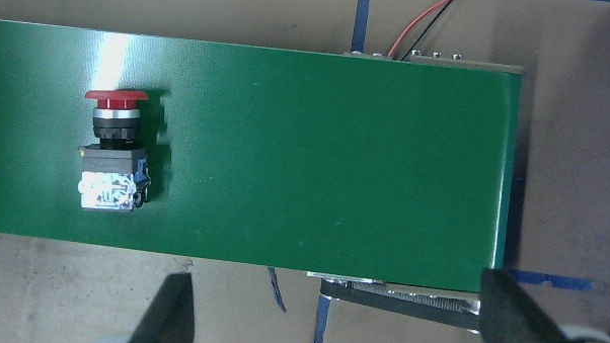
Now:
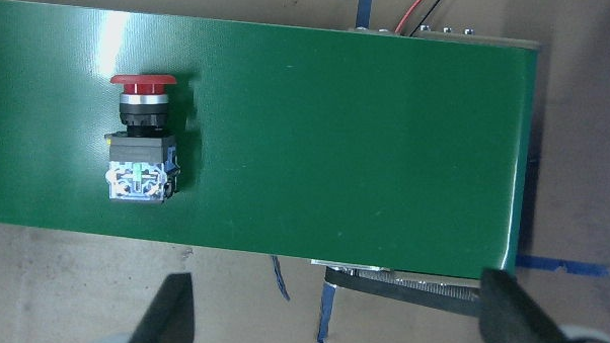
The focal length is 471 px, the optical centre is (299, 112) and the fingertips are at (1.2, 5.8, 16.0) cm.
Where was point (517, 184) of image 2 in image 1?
[503, 201]
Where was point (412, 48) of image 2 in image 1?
[400, 71]
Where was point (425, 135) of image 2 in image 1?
[411, 153]
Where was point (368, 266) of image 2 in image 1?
[360, 278]
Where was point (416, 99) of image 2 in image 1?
[404, 120]
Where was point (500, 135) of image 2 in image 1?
[485, 153]
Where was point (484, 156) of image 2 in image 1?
[470, 173]
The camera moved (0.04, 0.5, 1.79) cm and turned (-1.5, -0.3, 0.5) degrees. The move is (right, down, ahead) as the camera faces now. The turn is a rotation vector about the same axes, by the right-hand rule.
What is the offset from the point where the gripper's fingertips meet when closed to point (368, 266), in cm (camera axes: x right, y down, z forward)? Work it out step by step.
Match in image 1: (360, 278)
Lens distortion: small
Corrected for the turn = (360, 278) rotated by (1.5, 0.3, -0.5) degrees = (363, 264)
Shift in x = 363 - 368 = -5 px, too small to triangulate
Depth by eye ≈ 30.7 cm
Right of the camera = (x - centre x) × depth / focal length = (368 - 299) × 30.7 / 471 = 4.5 cm
Down from the camera = (y - centre y) × depth / focal length = (266 - 112) × 30.7 / 471 = 10.0 cm
Offset = (right, down, depth) - fingertips = (4.5, 10.0, 30.7) - (1.2, 5.8, 16.0) = (3.3, 4.2, 14.7) cm
Between the fingers? no
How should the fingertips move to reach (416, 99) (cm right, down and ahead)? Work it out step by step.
Match in image 1: (404, 120)
Lens distortion: small
Corrected for the turn = (404, 120) rotated by (1.5, 0.3, -0.5) degrees = (407, 107)
Shift in x = 407 - 416 = -9 px, too small to triangulate
Depth by eye ≈ 30.5 cm
Right of the camera = (x - centre x) × depth / focal length = (416 - 299) × 30.5 / 471 = 7.6 cm
Down from the camera = (y - centre y) × depth / focal length = (99 - 112) × 30.5 / 471 = -0.8 cm
Offset = (right, down, depth) - fingertips = (7.6, -0.8, 30.5) - (1.2, 5.8, 16.0) = (6.4, -6.6, 14.5) cm
Between the fingers? no
